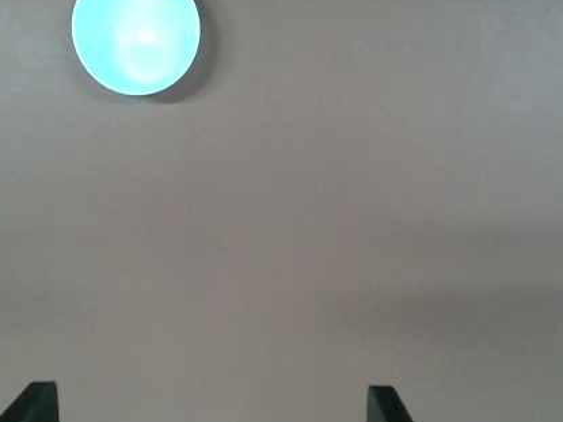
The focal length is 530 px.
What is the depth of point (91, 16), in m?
0.500
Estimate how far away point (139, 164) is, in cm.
54.5
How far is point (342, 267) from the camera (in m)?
0.551
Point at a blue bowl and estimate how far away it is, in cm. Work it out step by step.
Pixel: (136, 26)
Edges: (72, 27), (200, 27)
Apparent size = 200 − 72 = 128 px
Actual size ≈ 11.9 cm
Distance from the camera = focal length × actual size ÷ apparent size = 530 × 11.9 ÷ 128 = 49.3 cm
